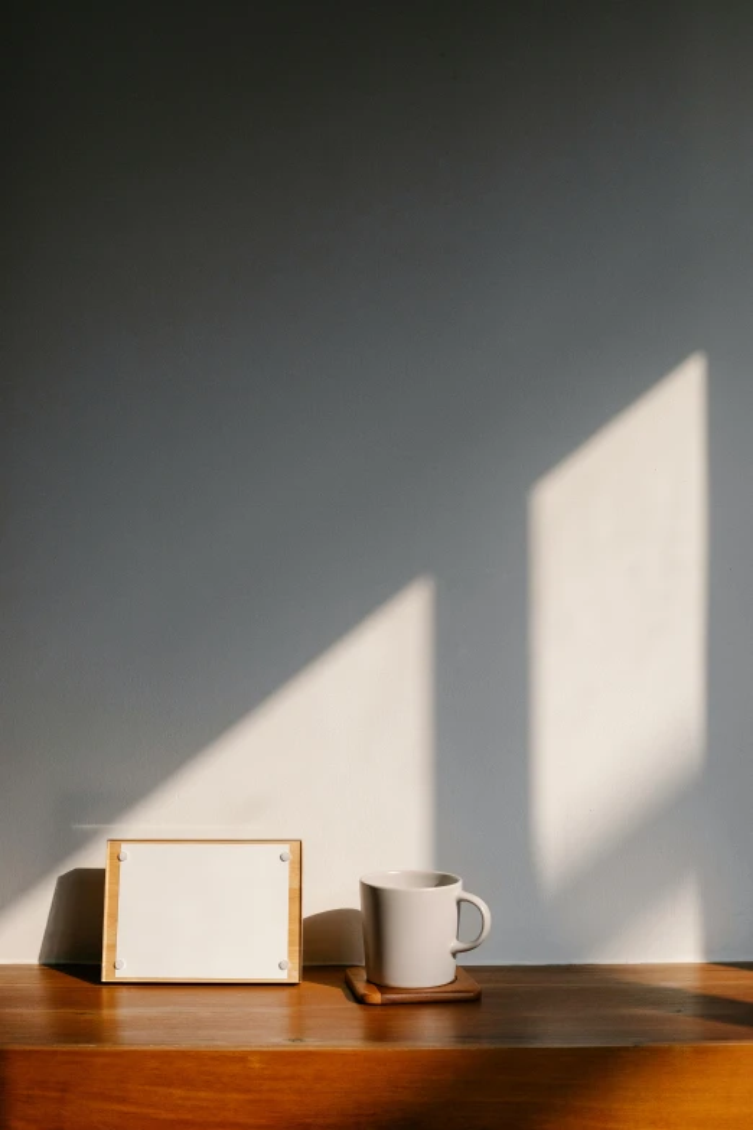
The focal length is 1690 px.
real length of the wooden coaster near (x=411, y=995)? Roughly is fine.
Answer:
0.1 m
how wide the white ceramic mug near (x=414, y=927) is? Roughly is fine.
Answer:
0.1 m
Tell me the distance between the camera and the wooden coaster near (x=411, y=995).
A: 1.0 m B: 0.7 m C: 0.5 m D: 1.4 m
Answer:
D
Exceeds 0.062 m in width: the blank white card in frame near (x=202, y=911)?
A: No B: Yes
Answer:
B
